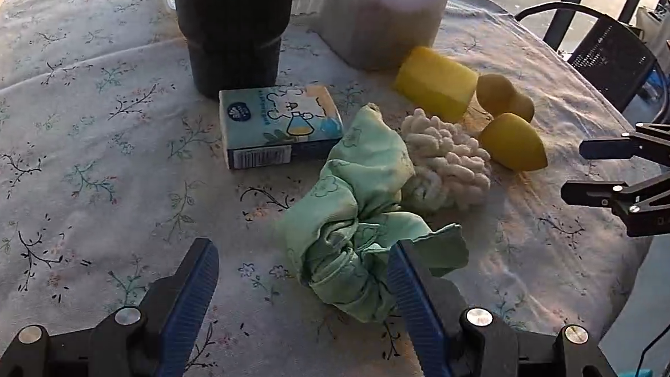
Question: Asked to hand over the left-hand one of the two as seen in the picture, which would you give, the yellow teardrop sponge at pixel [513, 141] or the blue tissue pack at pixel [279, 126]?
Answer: The blue tissue pack

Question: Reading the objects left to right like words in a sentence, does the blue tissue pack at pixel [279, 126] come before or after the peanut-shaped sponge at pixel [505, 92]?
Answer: Before

